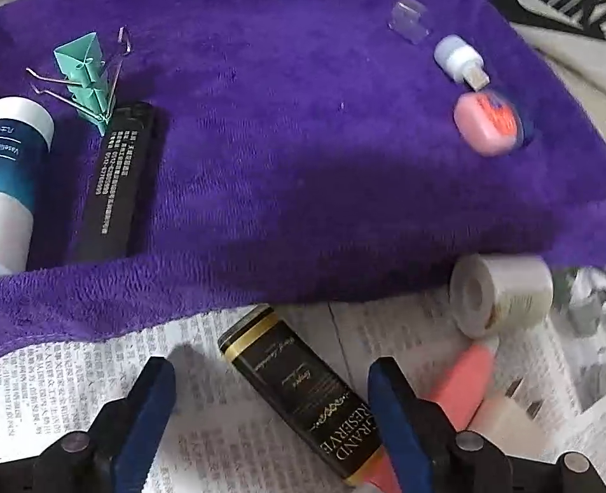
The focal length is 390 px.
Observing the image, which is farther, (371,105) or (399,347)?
(371,105)

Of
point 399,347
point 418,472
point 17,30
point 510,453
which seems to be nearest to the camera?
point 418,472

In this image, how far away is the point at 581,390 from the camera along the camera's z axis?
134mm

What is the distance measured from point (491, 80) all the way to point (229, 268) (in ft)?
0.70

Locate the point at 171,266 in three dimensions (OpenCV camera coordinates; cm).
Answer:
(-3.4, 0.5, 9.8)

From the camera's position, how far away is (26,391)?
0.349ft

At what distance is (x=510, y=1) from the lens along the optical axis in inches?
9.00

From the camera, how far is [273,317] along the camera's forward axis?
0.12m

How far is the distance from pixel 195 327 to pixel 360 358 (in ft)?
0.19

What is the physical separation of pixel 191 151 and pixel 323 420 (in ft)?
0.38

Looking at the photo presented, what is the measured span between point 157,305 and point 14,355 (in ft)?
0.22

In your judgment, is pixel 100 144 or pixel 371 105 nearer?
pixel 100 144

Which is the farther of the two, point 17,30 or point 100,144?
point 17,30

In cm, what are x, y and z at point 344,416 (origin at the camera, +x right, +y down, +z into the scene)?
(1.4, 5.2, 11.1)

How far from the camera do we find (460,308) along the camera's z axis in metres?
0.14

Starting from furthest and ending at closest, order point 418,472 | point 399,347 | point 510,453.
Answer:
1. point 399,347
2. point 510,453
3. point 418,472

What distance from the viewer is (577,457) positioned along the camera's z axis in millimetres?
64

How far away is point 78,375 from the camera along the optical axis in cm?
11.3

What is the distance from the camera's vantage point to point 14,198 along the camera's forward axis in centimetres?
10.7

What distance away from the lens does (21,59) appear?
0.17m

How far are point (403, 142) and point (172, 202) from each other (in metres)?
0.11

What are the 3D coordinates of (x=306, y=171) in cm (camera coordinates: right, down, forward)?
(0.2, -3.1, 15.8)
